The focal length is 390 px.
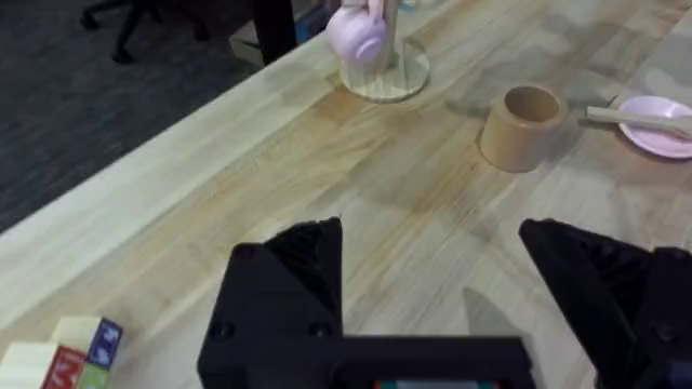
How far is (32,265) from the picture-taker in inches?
12.88

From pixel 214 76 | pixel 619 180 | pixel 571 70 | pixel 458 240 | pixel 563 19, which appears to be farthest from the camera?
pixel 214 76

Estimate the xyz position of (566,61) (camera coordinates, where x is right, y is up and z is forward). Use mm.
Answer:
(254, 156, 448)

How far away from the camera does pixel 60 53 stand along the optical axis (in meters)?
1.95

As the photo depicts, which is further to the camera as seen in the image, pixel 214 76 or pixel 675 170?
pixel 214 76

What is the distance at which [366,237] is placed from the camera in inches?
12.98

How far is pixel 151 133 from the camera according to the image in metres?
1.62

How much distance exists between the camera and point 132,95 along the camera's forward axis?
69.06 inches

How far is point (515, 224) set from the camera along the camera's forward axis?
1.087ft

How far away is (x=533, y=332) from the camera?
0.28 metres

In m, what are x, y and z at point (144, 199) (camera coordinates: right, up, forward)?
(-0.182, -0.001, 0.361)

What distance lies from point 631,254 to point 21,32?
278.7 cm

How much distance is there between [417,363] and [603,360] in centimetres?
7.0

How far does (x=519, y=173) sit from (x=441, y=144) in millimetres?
76

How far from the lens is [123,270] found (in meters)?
0.32

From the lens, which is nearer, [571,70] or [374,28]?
[374,28]

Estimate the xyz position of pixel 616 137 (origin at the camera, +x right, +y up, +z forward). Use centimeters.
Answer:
(26.4, 5.9, 38.0)

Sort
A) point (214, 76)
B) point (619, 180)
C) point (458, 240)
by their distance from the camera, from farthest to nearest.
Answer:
point (214, 76), point (619, 180), point (458, 240)

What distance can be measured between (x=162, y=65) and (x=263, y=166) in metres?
1.78

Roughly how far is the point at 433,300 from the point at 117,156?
5.268ft

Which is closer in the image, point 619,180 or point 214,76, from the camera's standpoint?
point 619,180

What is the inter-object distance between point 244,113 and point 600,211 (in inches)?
13.72

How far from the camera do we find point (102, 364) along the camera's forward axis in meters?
0.27
